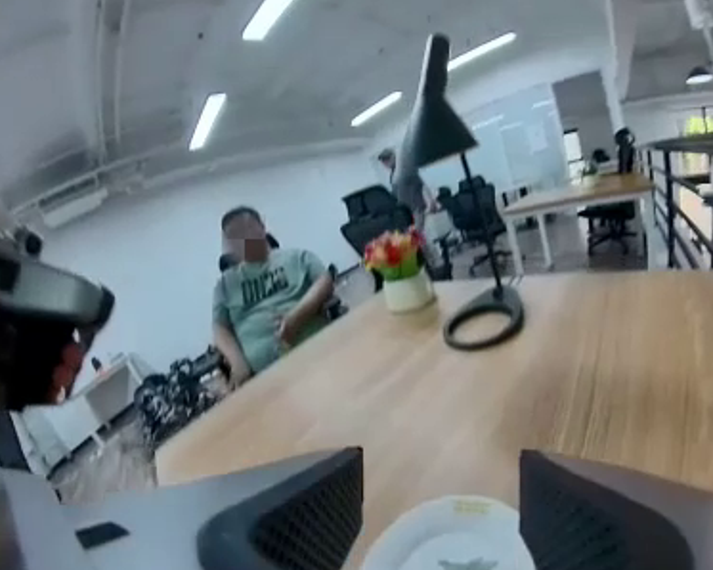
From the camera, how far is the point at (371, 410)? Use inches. Estimated at 15.3 in.
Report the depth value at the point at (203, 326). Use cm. 478.4 cm, roughly.
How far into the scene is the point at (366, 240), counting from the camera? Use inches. 73.8 in from the camera.
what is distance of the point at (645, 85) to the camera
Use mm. That's 2999 mm.
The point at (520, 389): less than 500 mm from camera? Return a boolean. True
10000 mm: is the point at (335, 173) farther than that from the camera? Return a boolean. False
